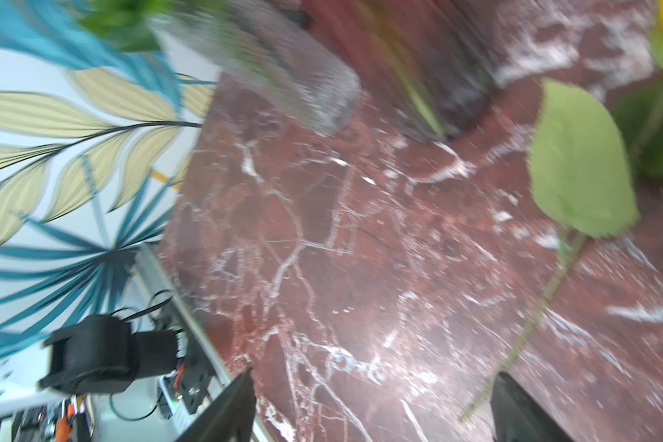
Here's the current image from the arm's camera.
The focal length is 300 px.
- the leaf at x=579, y=160 span: 91 mm
- the leaf at x=579, y=160 z-depth: 175 mm
